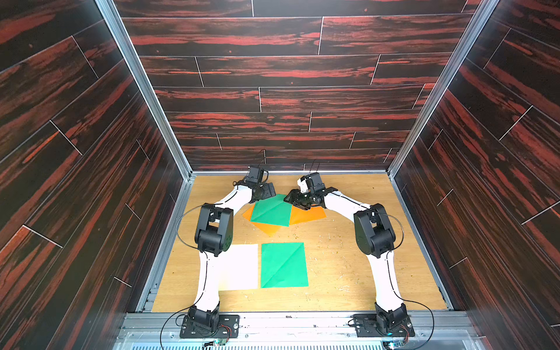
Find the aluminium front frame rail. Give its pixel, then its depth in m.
(160, 330), 0.686 m
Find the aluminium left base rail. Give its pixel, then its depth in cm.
(146, 304), 82.2 cm
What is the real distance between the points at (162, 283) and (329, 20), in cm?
113.2
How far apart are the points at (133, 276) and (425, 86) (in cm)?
139.5
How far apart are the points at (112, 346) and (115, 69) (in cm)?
93.0
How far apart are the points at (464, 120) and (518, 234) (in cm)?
41.7
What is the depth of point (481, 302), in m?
0.72
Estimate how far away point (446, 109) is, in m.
0.86
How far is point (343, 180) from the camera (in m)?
1.20
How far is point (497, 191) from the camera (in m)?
0.65
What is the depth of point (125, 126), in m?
0.78
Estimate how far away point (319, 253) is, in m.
0.93
